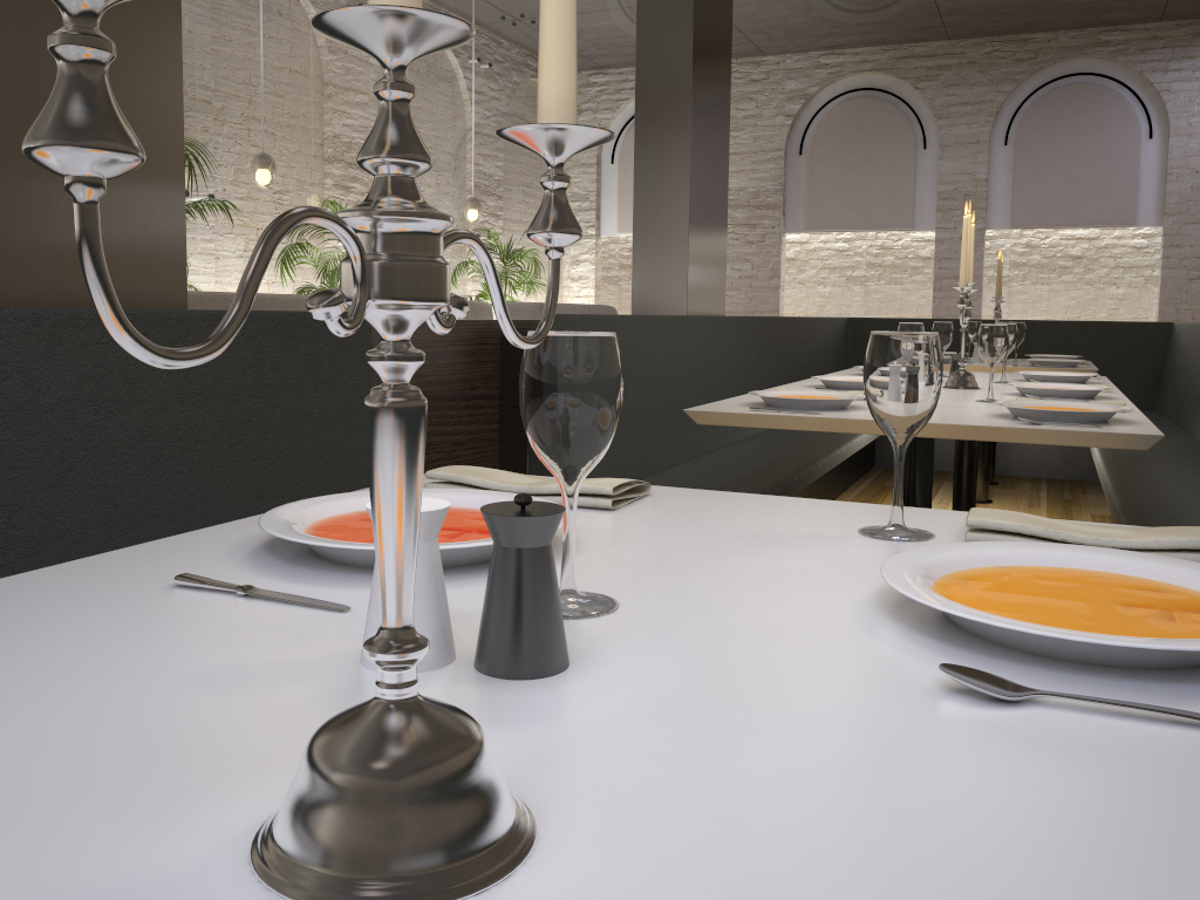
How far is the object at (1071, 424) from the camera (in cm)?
241.4
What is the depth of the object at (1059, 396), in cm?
316.8
